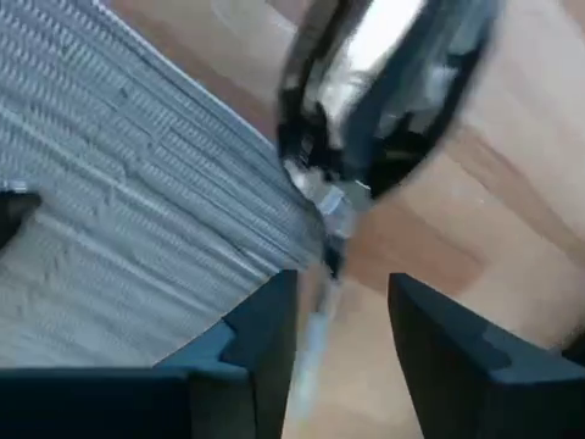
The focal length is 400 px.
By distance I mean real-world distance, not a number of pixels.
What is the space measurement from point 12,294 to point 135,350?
3.5 centimetres

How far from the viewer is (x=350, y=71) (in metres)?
0.080

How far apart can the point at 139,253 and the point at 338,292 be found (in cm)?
5.8

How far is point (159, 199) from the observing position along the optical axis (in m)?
0.099

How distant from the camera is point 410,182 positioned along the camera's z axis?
11.4 cm

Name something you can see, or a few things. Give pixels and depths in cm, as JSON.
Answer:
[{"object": "spoon", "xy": [375, 73], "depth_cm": 8.0}]

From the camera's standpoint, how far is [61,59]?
82 millimetres

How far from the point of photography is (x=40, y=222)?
0.095 metres

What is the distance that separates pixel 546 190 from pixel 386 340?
7.3 cm

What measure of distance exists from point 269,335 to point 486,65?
89 millimetres

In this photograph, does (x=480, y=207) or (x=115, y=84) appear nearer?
(x=115, y=84)

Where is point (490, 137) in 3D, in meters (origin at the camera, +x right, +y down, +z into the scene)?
(0.057, -0.024, 0.111)

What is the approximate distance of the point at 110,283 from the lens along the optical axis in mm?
107

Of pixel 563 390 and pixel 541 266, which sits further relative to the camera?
pixel 541 266

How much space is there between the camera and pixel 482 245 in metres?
0.129

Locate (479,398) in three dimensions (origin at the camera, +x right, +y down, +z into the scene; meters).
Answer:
(0.029, 0.028, 0.060)

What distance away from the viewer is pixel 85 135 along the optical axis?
0.089 metres

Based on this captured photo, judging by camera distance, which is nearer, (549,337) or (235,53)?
(235,53)
